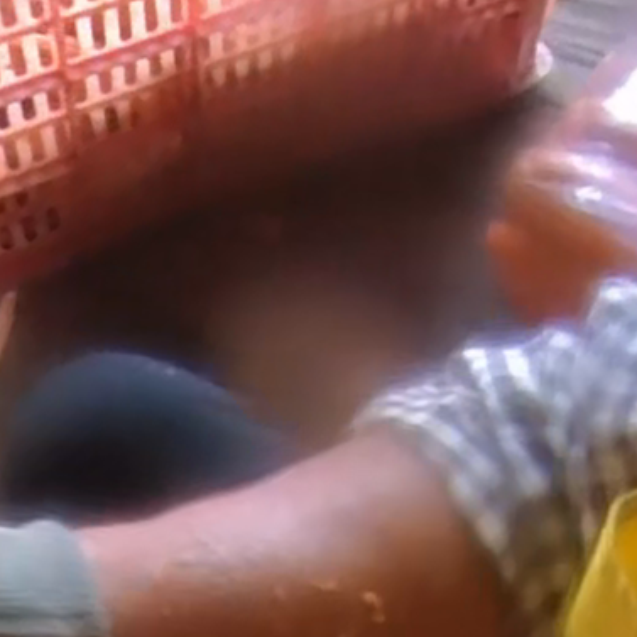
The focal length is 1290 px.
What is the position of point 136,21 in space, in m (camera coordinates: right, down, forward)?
(-0.101, -0.165, 0.698)

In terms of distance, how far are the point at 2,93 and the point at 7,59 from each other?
0.068ft

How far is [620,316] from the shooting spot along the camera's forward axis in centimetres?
36.1

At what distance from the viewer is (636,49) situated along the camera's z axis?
0.70 metres

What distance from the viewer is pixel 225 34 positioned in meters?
0.74

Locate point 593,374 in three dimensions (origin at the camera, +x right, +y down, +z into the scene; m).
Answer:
(0.073, 0.014, 0.357)

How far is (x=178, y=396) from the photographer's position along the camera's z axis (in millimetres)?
539

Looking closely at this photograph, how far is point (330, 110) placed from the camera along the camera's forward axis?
2.753 feet

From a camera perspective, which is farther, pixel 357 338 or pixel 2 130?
pixel 357 338

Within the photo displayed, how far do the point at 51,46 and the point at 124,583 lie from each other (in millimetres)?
455

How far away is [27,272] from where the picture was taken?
84.2cm

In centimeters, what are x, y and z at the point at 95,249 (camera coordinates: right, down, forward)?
(-14.9, -4.6, 85.1)

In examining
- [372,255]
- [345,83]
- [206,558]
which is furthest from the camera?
[372,255]

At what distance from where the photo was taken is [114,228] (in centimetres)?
84.6

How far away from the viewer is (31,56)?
68.9 cm

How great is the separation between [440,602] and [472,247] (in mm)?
658

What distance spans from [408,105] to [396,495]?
0.55 m

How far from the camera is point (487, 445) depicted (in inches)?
14.46

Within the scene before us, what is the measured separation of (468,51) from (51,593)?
2.124ft

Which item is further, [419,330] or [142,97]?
[419,330]

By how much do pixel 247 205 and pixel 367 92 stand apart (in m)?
0.11

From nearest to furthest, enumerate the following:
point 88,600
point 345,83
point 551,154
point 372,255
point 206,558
point 88,600 < point 206,558 < point 551,154 < point 345,83 < point 372,255

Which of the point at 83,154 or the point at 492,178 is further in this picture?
the point at 492,178
